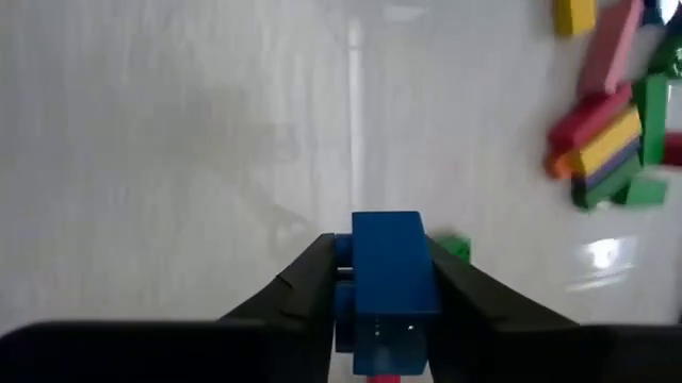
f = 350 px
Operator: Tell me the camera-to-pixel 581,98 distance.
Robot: approximately 32.0cm
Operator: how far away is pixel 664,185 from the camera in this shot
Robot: approximately 36.2cm
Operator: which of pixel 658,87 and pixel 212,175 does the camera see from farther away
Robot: pixel 658,87
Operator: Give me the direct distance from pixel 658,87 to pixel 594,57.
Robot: approximately 8.4cm
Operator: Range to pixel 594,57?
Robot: approximately 30.6cm
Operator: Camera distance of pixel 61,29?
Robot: approximately 19.2cm
